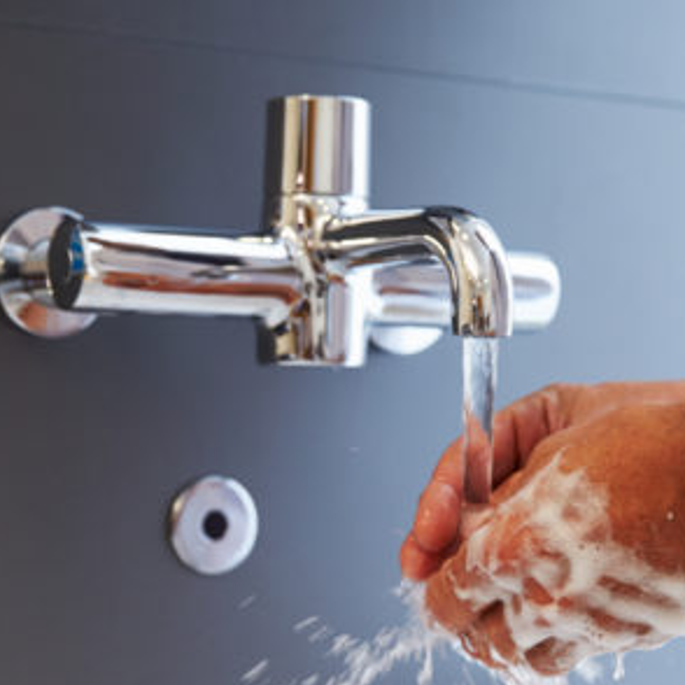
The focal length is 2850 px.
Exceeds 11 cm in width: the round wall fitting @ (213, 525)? No.
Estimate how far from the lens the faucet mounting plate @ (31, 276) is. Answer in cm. 138.4 cm.
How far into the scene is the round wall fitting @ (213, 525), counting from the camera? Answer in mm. 1475 mm.
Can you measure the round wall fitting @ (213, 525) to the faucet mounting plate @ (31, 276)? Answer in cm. 17.5 cm.
